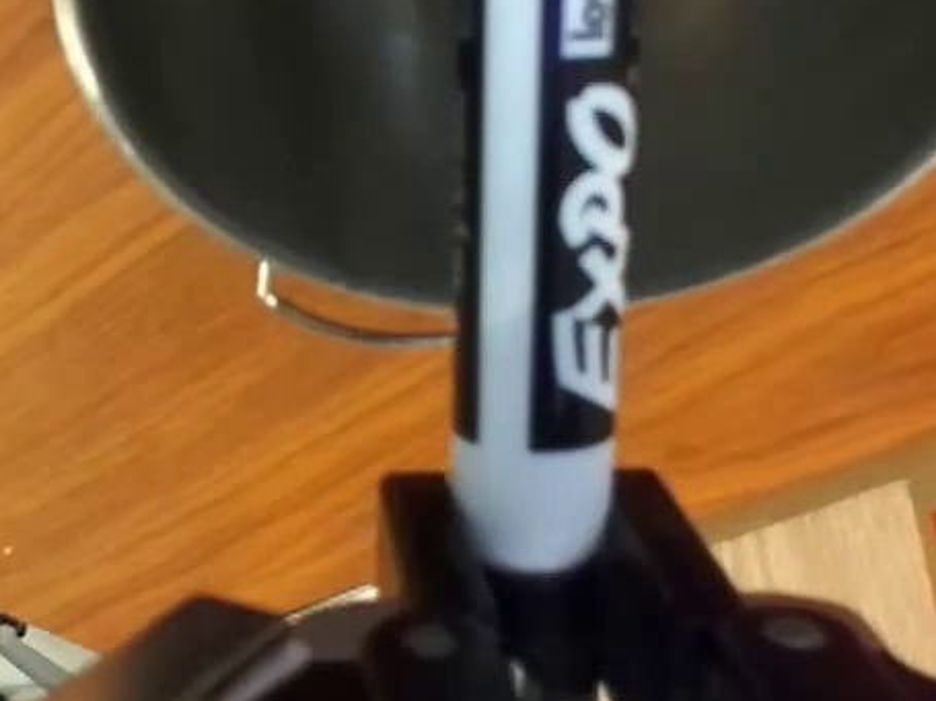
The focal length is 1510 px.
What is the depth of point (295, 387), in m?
0.330
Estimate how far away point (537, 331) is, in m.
0.142
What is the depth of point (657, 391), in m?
0.319
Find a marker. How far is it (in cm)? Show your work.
Position in the image: (540, 459)
Opposite edges: (468, 112), (636, 118)
Size in the image = √((636 - 468)² + (118 - 112)²) = 168 px
Actual size ≈ 1.5 cm
Distance = focal length · actual size / size in the image = 1510 · 1.5 / 168 = 13.5 cm
